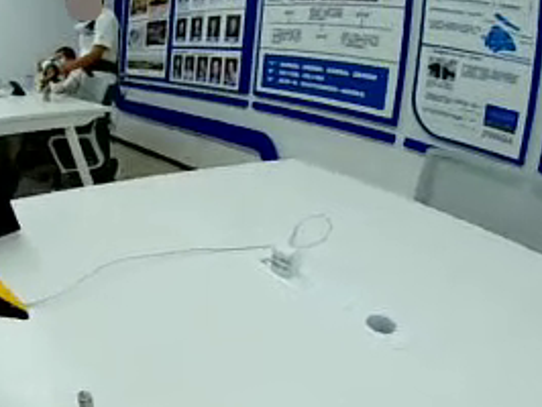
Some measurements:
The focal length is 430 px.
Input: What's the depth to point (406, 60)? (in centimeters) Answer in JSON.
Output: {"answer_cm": 220.2}
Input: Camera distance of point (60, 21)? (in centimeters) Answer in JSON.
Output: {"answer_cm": 397.9}
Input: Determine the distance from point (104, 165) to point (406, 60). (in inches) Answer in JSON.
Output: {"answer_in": 76.3}
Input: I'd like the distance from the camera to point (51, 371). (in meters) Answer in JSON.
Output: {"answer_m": 0.360}
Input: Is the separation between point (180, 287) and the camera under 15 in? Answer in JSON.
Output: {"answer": false}
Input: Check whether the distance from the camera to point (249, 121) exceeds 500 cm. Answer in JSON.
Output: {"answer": false}
